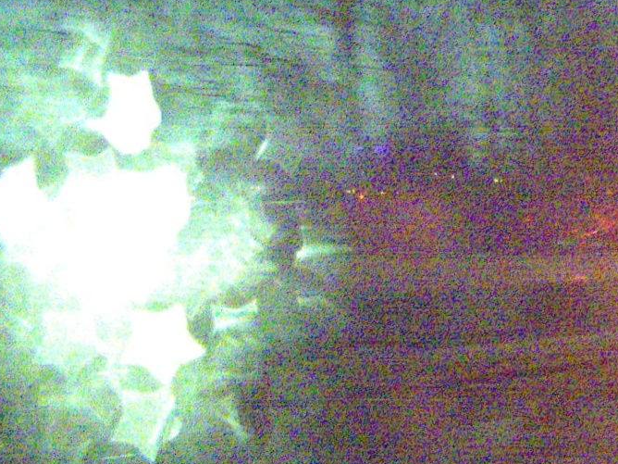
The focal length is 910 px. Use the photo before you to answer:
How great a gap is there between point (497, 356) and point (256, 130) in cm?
556

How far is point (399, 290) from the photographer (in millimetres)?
4637

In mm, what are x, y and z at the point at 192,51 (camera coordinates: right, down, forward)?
(-1116, -1654, 8558)

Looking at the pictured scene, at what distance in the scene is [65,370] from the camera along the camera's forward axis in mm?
15978

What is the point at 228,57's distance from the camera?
28.1 ft

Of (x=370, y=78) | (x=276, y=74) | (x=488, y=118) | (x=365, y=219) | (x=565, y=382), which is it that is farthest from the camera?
(x=365, y=219)

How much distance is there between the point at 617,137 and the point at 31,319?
445 inches

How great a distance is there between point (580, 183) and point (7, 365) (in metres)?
13.9

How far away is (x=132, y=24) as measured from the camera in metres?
8.43

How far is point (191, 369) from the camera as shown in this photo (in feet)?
49.1

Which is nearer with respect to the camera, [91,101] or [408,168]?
[408,168]

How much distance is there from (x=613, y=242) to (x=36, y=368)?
1333 centimetres

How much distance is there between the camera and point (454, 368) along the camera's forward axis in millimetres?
4842

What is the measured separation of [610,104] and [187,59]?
695 cm

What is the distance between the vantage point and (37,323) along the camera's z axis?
3.81 m

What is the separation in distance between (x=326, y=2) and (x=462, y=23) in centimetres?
423

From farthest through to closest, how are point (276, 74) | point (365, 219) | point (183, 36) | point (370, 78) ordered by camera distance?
point (365, 219) → point (276, 74) → point (370, 78) → point (183, 36)

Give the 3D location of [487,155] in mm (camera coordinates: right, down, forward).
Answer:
(3079, -1299, 16256)

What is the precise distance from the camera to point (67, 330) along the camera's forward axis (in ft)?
12.4

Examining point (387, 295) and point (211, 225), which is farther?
point (211, 225)

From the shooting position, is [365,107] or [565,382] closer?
[565,382]

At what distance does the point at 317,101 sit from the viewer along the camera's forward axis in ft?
32.4

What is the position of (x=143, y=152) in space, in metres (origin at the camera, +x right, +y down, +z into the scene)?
(-3.24, -1.49, 17.47)
